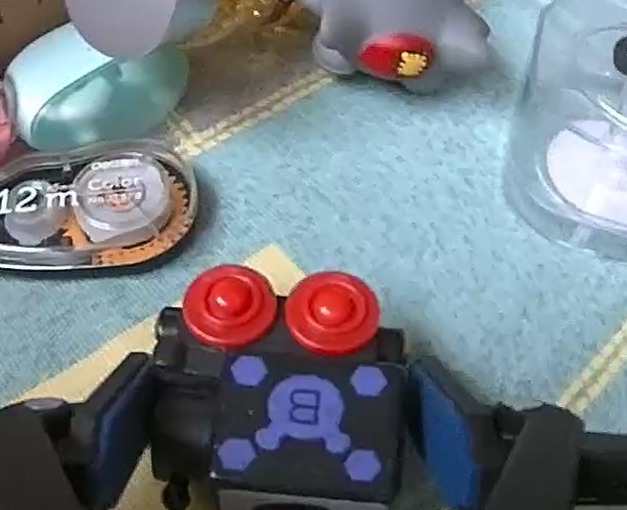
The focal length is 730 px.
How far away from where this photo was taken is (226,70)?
23.4 centimetres

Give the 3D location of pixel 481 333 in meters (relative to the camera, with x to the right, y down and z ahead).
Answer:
(0.042, 0.020, 0.181)

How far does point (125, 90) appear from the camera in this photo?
8.01 inches

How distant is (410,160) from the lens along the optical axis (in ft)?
0.708

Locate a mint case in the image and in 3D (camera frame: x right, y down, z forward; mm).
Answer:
[88,89], at (-64, -47, 198)

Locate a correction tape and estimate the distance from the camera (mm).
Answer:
(68, 216), 183 mm

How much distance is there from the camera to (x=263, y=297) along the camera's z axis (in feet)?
0.472

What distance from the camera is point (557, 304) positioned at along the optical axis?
0.614 ft

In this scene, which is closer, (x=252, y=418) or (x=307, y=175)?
(x=252, y=418)

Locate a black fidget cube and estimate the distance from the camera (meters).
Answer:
(293,422), 0.130 meters

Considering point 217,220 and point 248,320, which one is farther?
point 217,220

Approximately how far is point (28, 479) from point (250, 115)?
0.526 ft

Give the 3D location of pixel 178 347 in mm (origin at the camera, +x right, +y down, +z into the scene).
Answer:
(-26, 18, 141)

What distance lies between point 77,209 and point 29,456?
0.346ft

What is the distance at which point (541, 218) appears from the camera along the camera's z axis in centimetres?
20.2

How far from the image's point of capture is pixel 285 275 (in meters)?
0.188

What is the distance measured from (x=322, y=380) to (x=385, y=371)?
0.039 feet

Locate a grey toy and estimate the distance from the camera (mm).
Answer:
(391, 11), 199 mm

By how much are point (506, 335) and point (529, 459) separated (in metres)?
0.096

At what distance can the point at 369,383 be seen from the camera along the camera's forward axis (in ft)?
0.440

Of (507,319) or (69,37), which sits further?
(69,37)
